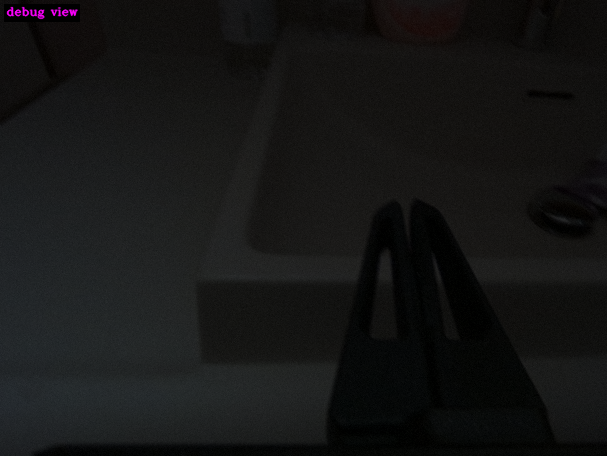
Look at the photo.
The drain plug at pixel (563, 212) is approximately 2.4 inches in width.
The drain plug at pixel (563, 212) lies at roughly 16.2 inches from the camera.
